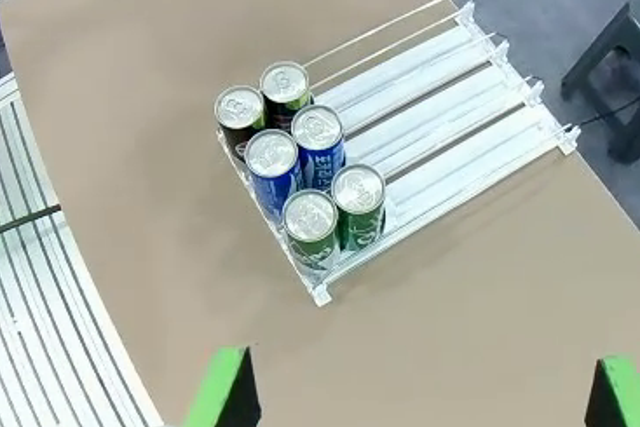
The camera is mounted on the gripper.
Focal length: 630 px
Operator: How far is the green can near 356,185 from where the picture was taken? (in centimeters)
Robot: about 59.2 cm
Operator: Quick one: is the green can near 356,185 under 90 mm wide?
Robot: yep
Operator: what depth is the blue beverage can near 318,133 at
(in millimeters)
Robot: about 610 mm
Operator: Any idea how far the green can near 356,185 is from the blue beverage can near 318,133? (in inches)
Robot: about 2.7 in
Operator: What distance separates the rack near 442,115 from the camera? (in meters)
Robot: about 0.783 m
